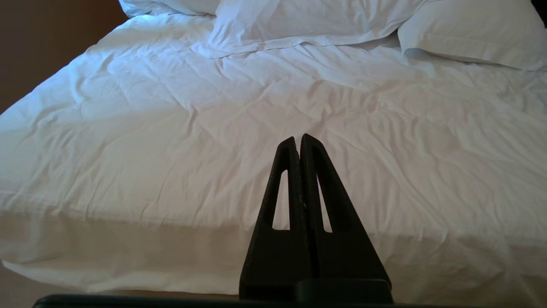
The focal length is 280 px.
The distance between the lens and point column 360, row 105 is 69.4 cm.
The straight-line distance between point column 416, row 42 and point column 188, row 16 is 91.7 cm.
The vector from point column 303, row 90 to point column 38, row 189 has a length of 63.5 cm.
